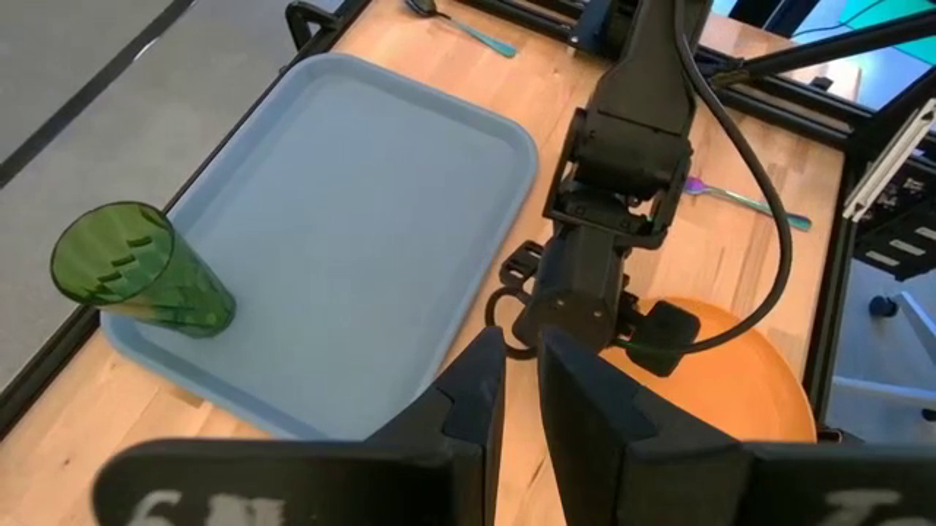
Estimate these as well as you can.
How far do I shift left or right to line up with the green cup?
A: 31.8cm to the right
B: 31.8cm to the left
B: 31.8cm to the left

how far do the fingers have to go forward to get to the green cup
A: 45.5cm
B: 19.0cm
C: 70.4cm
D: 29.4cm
D: 29.4cm

